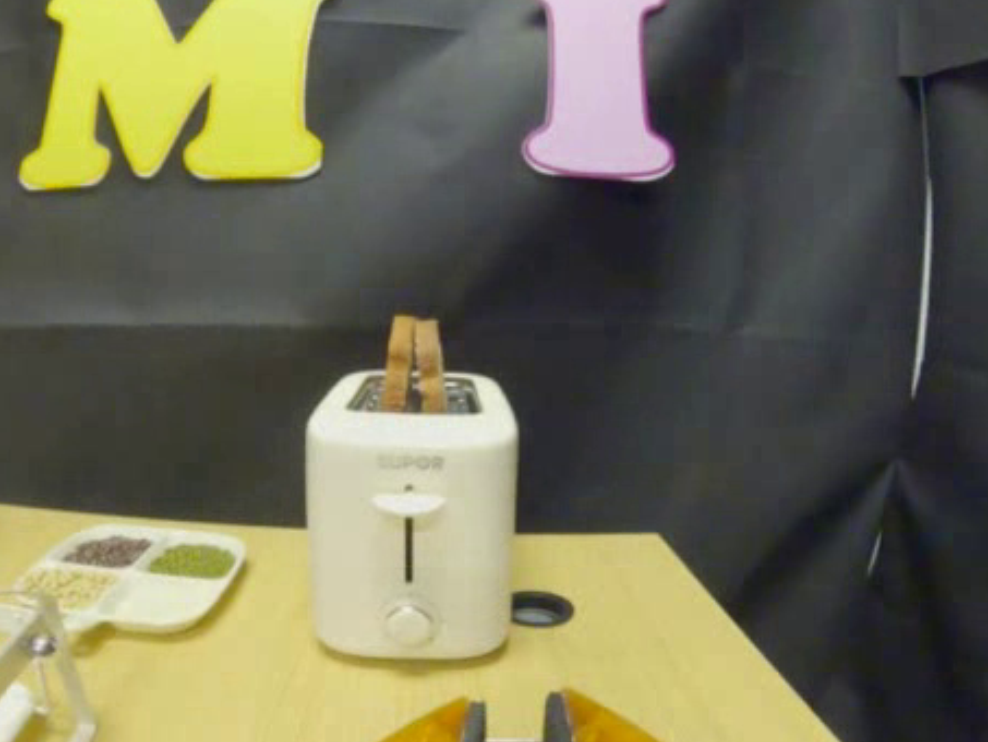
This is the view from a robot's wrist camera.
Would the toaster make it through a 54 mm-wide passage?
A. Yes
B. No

B

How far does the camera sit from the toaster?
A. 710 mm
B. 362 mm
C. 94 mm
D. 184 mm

B

